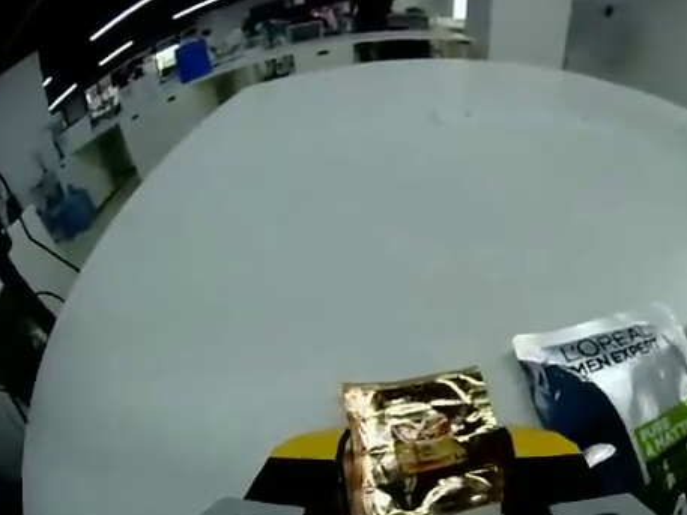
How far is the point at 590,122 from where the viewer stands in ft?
1.124

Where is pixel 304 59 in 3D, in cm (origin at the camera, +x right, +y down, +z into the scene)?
(-33.4, -132.4, 183.5)

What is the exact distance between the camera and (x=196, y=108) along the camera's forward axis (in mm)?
2072

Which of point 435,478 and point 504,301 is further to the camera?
point 504,301

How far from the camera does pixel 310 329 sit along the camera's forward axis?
16.1 centimetres

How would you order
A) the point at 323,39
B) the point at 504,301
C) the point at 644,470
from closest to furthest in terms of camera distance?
the point at 644,470 < the point at 504,301 < the point at 323,39

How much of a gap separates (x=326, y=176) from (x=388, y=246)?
114 millimetres

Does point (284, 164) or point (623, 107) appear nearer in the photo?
point (284, 164)

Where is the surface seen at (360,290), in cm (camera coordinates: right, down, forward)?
(0.9, 1.8, 17.4)

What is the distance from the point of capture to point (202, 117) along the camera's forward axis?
7.023ft

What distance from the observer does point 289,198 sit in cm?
26.0

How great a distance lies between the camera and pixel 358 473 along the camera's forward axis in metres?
0.105

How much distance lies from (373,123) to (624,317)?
13.09 inches

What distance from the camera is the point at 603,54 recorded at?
170.3cm

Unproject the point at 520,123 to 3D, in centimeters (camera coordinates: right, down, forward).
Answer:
(21.0, -17.7, 33.0)

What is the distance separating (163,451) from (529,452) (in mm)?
166

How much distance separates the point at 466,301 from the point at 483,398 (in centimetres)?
5.5

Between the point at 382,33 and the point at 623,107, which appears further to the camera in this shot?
the point at 382,33

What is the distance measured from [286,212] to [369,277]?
10.1cm

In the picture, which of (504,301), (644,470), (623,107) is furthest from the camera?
(623,107)

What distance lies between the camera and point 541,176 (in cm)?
23.3

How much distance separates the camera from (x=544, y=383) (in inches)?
4.24

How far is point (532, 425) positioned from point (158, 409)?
18.9cm
